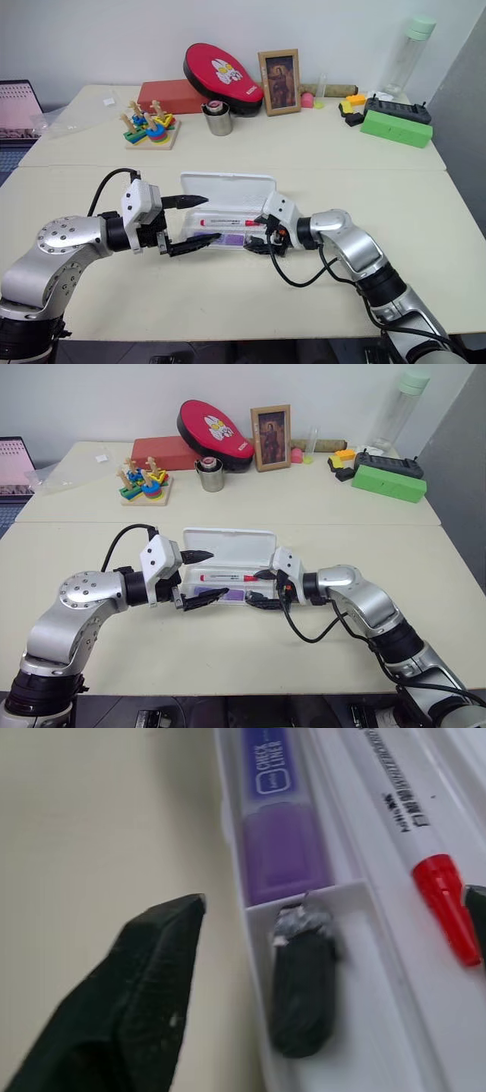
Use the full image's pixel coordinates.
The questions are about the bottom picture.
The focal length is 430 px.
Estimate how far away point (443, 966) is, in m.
0.13
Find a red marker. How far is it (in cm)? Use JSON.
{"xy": [398, 823], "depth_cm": 15.1}
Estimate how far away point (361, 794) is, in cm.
17.3
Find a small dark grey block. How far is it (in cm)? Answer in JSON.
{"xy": [303, 980], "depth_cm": 11.5}
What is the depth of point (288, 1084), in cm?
11.5
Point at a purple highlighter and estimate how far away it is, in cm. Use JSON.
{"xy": [273, 794], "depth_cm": 15.5}
